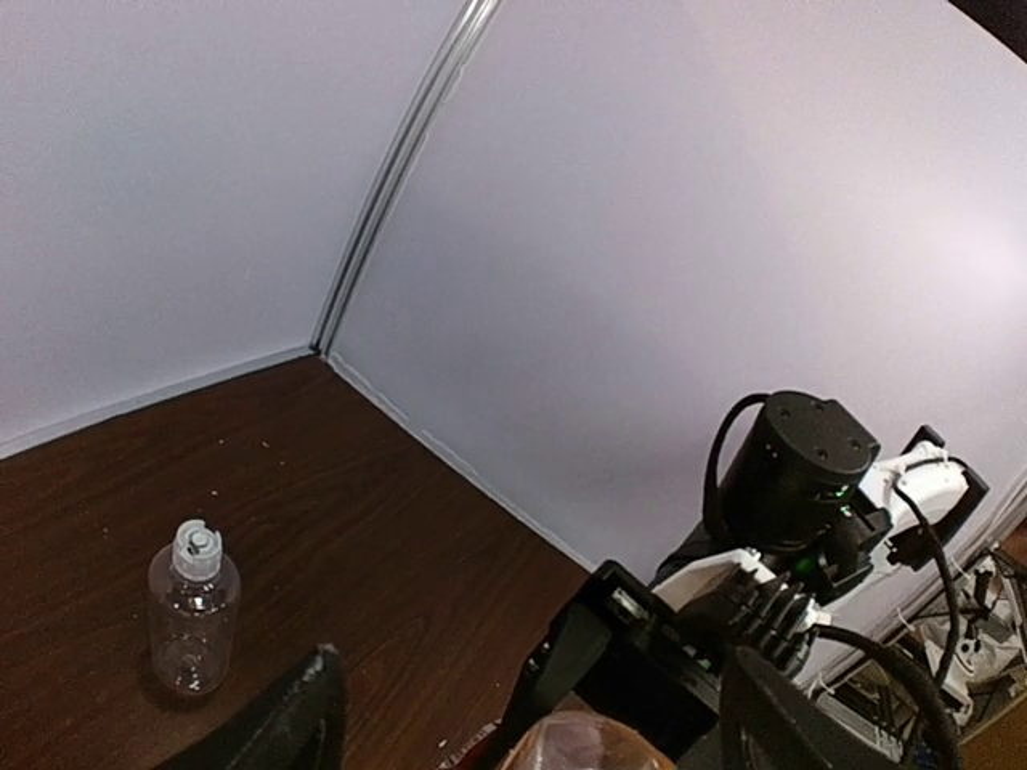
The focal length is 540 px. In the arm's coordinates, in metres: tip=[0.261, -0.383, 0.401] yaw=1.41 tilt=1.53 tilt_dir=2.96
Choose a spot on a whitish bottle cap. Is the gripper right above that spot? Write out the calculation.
Whitish bottle cap: pixel (198, 544)
Going straight down, the gripper lands: below the picture
Gap right in the picture ≈ -0.130 m
Gap up in the picture ≈ 0.151 m
Picture right, in the arm's axes = (cos(yaw), sin(yaw)) = (cos(1.41), sin(1.41)) = (0.160, 0.987)
Picture up, in the arm's axes = (-sin(yaw), cos(yaw)) = (-0.987, 0.160)
Move = gap right * picture right + gap up * picture up = -0.130 * (0.160, 0.987) + 0.151 * (-0.987, 0.160) = (-0.170, -0.104) m
New position = tip + move = (0.261, -0.383) + (-0.170, -0.104) = (0.091, -0.487) m
Distance to move = sqrt((-0.170)^2 + (-0.104)^2) = 0.199 m
Lined up (within 0.02 m)? 0.199 >= 0.02, so no
